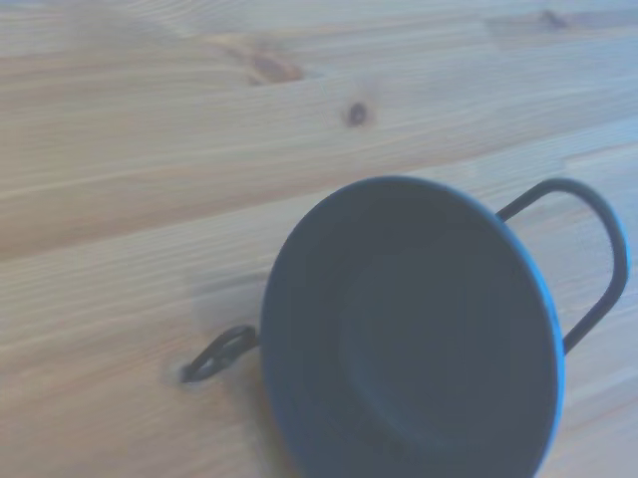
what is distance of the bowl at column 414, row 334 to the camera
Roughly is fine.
268 mm
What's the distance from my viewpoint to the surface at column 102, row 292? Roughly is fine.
285 mm
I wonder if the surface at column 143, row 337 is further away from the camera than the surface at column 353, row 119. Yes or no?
No
